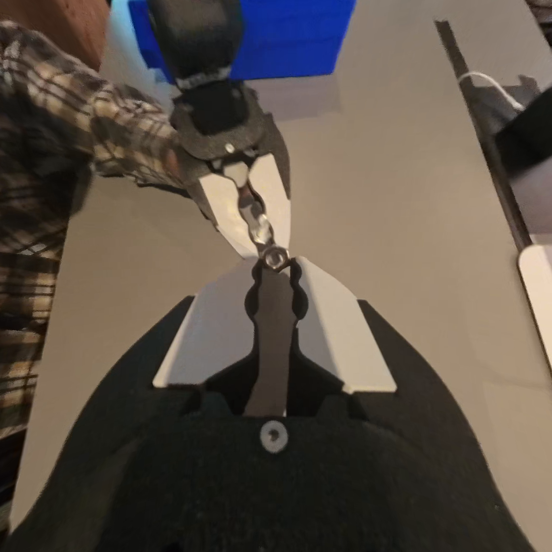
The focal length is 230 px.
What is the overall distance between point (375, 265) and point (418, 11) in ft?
1.65

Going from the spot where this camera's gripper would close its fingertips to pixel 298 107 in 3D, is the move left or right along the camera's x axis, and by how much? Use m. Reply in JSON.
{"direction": "right", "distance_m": 0.035}

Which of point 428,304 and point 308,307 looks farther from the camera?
point 428,304

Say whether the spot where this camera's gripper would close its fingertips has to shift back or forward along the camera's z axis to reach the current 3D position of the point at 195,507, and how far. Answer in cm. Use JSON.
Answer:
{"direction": "back", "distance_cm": 10.4}

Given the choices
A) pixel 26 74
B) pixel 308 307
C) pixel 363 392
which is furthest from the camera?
pixel 26 74

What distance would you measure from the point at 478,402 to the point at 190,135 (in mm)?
386

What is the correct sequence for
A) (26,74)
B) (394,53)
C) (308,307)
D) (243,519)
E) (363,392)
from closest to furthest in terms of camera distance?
(243,519) → (363,392) → (308,307) → (26,74) → (394,53)

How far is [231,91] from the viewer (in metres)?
0.19

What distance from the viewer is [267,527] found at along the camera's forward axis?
1.50 inches

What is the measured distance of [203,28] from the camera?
0.370ft

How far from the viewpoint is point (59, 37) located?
0.49m

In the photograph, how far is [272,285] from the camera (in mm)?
285

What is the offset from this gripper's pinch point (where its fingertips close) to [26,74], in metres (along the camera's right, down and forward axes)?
(-0.281, -0.217, 0.116)

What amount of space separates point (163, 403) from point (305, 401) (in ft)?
0.74

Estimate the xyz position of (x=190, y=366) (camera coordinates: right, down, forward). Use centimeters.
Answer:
(-2.5, 2.6, 6.7)

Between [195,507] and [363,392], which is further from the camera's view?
[363,392]

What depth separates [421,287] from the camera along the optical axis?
0.28 metres

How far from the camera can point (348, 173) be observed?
0.33 metres

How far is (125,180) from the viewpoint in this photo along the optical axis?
0.32m

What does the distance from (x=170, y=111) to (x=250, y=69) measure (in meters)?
0.14

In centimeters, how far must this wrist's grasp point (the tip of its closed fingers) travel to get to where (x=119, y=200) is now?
28.9

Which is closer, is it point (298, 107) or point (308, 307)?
point (308, 307)

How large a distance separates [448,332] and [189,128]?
33.7cm

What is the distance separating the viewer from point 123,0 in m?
0.42

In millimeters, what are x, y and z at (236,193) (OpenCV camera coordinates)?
(-34, -72, 202)

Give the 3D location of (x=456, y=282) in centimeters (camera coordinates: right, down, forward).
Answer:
(22.2, 0.8, 28.5)

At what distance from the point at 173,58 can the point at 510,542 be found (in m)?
0.20
